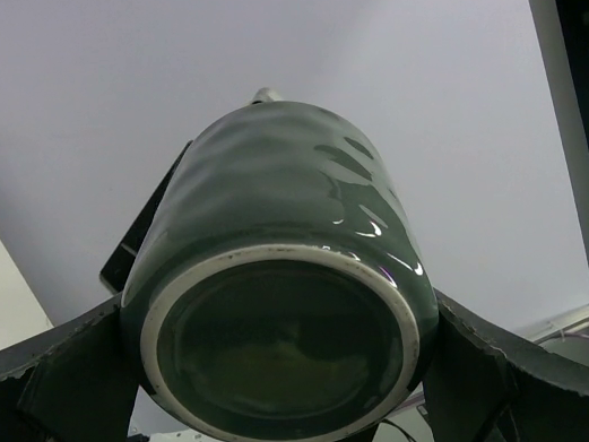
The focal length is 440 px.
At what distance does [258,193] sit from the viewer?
10.7 cm

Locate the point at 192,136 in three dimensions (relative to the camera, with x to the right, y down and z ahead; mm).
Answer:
(-167, -139, 734)

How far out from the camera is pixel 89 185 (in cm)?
73.1

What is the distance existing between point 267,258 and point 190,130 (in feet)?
2.214

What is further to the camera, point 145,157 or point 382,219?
point 145,157

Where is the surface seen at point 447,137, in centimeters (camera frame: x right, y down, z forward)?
(27.7, -15.1, 79.9)

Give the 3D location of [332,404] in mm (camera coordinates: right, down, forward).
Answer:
(10, 50, 118)

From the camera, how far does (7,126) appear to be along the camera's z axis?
700 millimetres

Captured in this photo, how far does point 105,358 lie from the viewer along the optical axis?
4.23 inches

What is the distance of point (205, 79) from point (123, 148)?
17.3 centimetres

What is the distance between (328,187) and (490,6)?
809 mm

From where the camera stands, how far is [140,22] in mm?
694

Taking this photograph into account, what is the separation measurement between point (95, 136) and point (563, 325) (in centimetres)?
100.2

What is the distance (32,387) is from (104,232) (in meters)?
0.722

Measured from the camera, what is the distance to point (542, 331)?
92.4cm

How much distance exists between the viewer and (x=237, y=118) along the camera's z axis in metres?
0.149

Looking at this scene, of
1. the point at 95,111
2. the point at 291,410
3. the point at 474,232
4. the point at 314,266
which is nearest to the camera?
the point at 314,266

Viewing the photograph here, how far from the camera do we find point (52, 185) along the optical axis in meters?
0.725

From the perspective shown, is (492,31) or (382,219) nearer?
(382,219)

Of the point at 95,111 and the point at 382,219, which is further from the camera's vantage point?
the point at 95,111

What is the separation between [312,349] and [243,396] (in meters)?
0.024

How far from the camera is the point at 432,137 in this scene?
79.6 cm

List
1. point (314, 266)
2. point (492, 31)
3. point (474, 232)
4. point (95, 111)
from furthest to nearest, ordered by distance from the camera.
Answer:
point (474, 232), point (492, 31), point (95, 111), point (314, 266)
